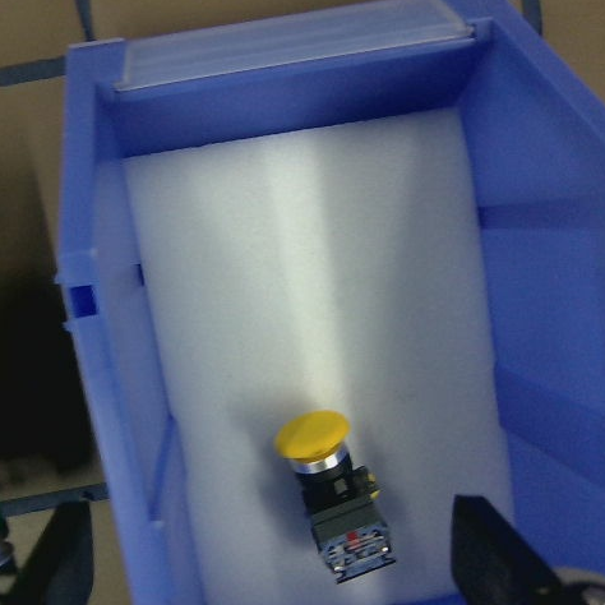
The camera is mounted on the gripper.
Q: my fingertips and the yellow button, less than 20 cm apart? True or false?
A: True
Q: my fingertips and the white foam, less than 32 cm apart? True or false?
A: True
